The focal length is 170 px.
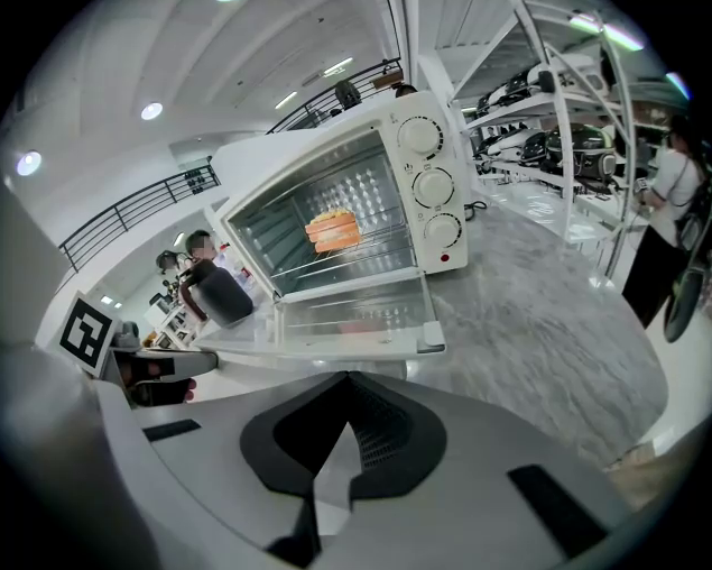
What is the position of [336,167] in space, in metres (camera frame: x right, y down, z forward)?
(-0.045, -0.289, 0.365)

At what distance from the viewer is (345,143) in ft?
0.592

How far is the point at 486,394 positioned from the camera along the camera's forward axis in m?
0.124

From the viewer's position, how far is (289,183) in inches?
10.04

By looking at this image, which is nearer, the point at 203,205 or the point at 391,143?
the point at 391,143

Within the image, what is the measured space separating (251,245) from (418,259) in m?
0.338

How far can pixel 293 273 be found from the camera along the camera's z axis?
0.432 m

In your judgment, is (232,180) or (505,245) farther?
(232,180)

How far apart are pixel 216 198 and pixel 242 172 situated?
117.7 cm

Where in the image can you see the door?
[350,316]

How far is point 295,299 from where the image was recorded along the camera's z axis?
0.375 m

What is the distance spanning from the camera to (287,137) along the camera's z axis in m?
2.855

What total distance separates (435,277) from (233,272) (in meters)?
0.783

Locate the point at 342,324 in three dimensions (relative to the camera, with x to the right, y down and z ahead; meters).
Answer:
(-0.023, 0.067, 0.279)

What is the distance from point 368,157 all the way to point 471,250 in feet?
1.032

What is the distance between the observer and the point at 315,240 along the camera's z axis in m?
0.335

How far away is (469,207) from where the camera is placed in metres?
0.453

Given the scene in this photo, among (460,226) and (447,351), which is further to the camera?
(460,226)
